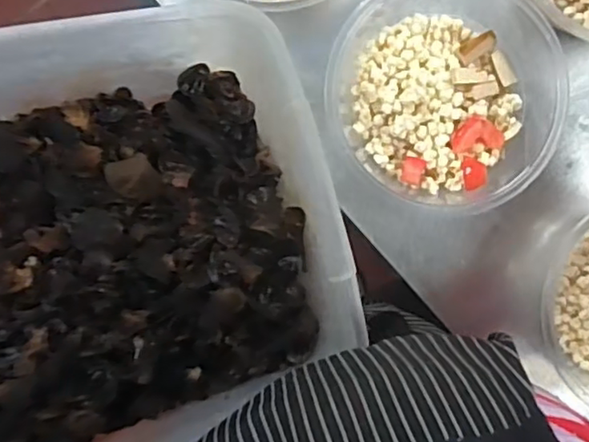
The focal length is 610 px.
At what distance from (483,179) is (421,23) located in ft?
0.411

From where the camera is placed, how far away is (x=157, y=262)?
456 mm

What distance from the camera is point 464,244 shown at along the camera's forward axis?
0.500 metres

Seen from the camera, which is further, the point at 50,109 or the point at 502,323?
the point at 502,323

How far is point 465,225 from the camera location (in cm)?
49.7

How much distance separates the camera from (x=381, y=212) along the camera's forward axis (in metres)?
0.494

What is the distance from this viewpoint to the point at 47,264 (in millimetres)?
439

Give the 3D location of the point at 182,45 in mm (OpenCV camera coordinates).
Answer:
(-72, -115, 413)

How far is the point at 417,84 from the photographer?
0.436 metres

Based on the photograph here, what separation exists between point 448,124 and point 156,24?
214 mm

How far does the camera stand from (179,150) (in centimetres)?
45.8

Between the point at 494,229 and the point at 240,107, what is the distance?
22.9cm

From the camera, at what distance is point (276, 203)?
46.1cm

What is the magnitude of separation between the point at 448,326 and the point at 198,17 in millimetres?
304

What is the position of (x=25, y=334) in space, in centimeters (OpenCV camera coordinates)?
(-17.5, 7.5, 41.9)

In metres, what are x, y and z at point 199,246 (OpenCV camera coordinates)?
(-0.067, 0.019, 0.454)

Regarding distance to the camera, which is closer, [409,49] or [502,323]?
[409,49]

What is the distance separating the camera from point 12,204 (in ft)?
1.474

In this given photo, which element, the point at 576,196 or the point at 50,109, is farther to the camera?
the point at 576,196

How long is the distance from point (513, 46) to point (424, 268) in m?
0.197

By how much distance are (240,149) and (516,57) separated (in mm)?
241
